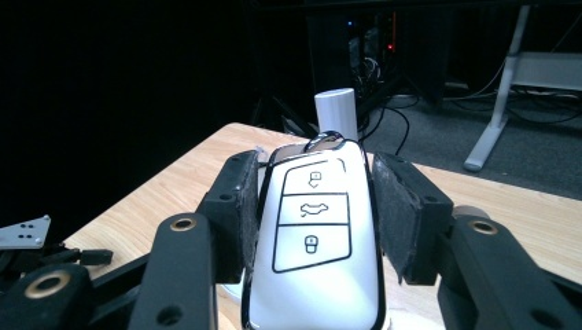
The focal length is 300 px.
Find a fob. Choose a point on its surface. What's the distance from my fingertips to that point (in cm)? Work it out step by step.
Where the fingertips would meet: at (314, 182), depth ≈ 11.2 cm
Fob: at (313, 285), depth ≈ 8.2 cm
Ahead = object depth - fingertip depth = 8.2 - 11.2 = -3.0 cm
Right of the fingertips ≈ -0.2 cm
Down from the fingertips ≈ 2.7 cm
Distance = sqrt(ahead^2 + right^2 + down^2) = sqrt((-3.0)^2 + (-0.2)^2 + 2.7^2) = 4.0 cm
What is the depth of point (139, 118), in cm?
116.3
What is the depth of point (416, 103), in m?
1.93
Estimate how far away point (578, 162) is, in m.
1.27
